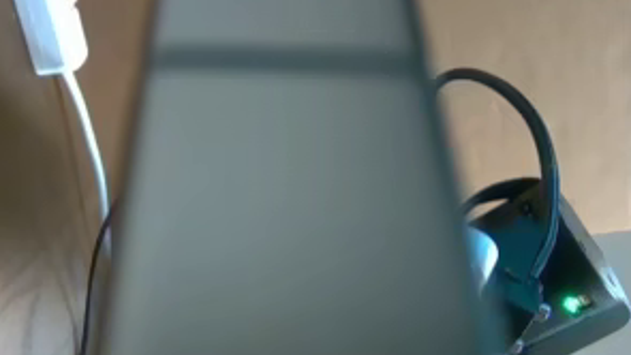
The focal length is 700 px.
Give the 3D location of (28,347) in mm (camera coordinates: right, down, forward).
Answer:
(-175, 104, 408)

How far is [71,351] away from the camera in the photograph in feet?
1.542

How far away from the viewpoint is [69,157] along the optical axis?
0.517 meters

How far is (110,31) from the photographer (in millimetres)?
683

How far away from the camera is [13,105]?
1.433 ft

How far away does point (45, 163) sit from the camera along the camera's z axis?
0.474 meters

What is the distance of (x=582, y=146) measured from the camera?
37.91 inches

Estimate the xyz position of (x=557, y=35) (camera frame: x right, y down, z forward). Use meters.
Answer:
(0.300, -0.178, 0.905)

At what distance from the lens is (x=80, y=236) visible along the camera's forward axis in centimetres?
51.9

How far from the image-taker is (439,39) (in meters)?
0.907

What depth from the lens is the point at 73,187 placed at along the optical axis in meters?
0.519
